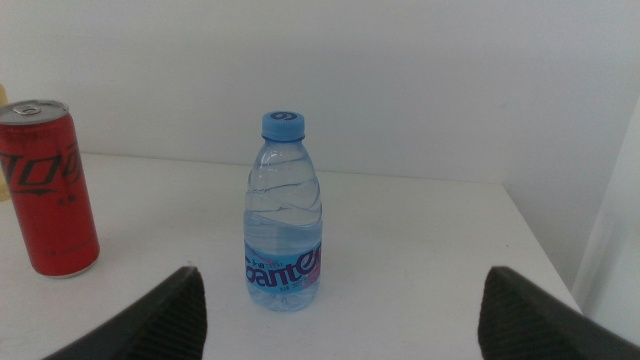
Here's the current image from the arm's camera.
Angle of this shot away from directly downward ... 65 deg
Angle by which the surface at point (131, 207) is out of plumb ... 90 deg
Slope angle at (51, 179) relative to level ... 87 deg
